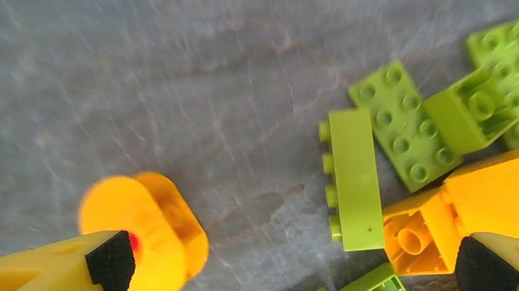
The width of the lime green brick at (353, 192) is two centimetres.
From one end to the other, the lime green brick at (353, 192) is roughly six centimetres.
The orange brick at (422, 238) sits seventeen centimetres from the camera.
